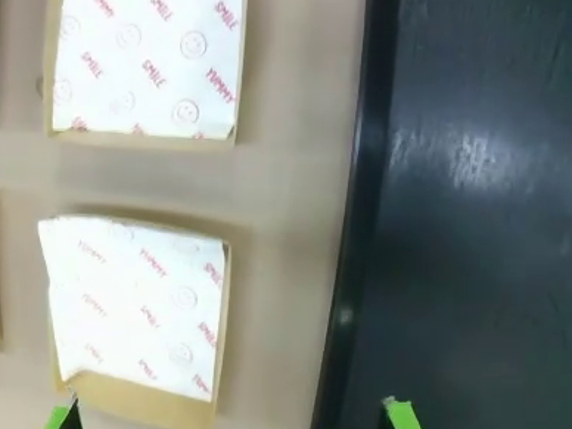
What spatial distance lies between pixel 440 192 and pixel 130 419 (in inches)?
11.43

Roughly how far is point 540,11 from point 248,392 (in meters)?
0.323

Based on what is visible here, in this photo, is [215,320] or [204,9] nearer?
[204,9]

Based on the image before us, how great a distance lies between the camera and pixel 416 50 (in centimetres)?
30.3

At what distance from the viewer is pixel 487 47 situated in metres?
0.296

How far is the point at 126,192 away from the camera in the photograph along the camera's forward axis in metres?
0.354

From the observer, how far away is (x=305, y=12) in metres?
0.313

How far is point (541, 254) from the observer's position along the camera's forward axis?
0.311 meters

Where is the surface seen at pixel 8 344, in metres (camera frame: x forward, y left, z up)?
(0.399, 0.234, -0.107)

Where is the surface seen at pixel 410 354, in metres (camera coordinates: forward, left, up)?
(0.338, -0.084, -0.090)

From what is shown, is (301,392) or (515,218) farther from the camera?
(301,392)

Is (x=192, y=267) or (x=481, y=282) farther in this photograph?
(x=192, y=267)

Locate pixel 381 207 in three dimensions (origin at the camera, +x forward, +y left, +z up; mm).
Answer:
(323, -58, 5)

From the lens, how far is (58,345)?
36.3 centimetres

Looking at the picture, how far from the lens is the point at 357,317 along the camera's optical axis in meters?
0.338

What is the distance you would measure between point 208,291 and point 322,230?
88mm

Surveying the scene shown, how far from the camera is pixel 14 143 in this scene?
36.2 centimetres

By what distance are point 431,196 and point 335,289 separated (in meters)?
0.081

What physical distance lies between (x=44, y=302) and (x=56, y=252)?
2.78 inches

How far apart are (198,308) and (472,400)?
0.201 m

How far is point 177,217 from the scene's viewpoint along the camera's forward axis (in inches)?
13.87
